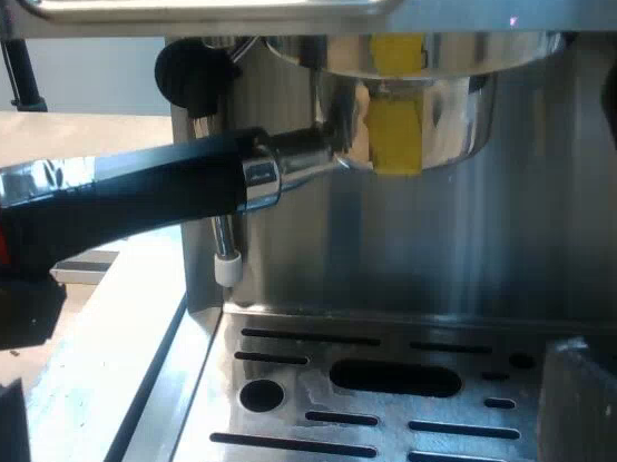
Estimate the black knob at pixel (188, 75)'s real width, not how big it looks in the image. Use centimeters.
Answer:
3.0 centimeters
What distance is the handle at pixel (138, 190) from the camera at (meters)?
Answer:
0.198 meters
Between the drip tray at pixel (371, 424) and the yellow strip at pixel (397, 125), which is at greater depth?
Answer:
the drip tray
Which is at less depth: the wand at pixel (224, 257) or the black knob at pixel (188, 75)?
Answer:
the black knob
